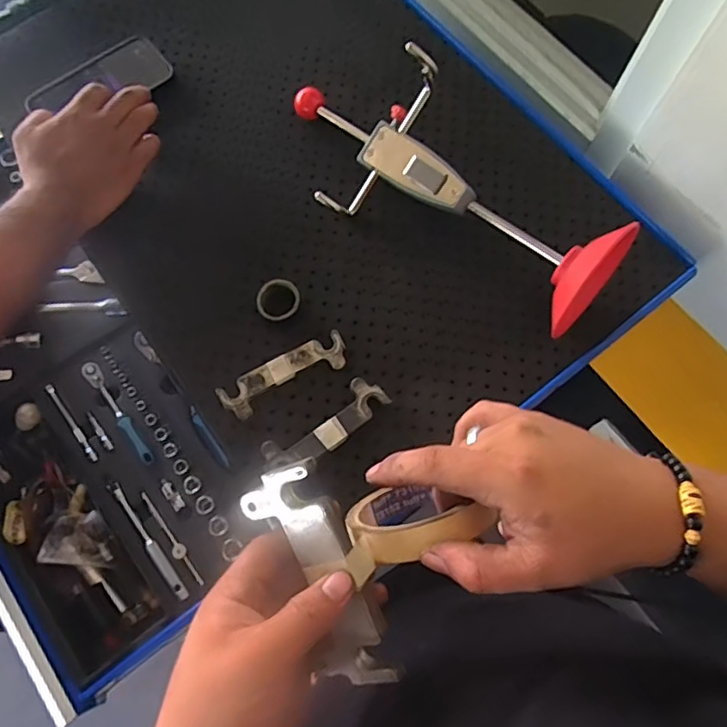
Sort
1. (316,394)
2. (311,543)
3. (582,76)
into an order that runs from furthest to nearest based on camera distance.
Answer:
(582,76), (316,394), (311,543)

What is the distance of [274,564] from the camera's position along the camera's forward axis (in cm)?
31.3

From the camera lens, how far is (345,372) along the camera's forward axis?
52.5 cm

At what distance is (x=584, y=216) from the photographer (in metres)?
0.58

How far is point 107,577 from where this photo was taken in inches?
22.17

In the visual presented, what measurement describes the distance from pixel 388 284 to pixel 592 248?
0.610ft

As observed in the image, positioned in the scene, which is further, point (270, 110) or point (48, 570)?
point (270, 110)

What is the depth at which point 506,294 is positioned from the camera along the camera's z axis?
1.826ft

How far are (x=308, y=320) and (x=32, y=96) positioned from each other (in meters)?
0.39

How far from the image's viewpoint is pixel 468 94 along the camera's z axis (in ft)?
2.02

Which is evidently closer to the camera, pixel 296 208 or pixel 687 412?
pixel 296 208

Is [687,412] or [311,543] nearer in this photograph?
[311,543]

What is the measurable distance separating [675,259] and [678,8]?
0.722 ft

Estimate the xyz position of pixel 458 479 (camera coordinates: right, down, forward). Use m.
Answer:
(0.047, 0.058, 0.287)

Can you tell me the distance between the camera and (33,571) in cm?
54.0

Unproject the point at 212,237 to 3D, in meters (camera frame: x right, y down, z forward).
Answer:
(-0.148, -0.124, 0.568)

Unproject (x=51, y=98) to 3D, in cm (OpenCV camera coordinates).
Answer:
(-33.1, -28.1, 61.3)

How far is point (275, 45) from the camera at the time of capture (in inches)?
25.87

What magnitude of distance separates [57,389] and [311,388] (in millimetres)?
282

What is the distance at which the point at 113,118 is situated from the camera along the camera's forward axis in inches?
21.86

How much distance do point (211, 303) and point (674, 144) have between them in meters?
0.48

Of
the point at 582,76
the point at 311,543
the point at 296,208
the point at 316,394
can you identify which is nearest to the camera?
the point at 311,543

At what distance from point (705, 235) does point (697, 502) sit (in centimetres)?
42.6
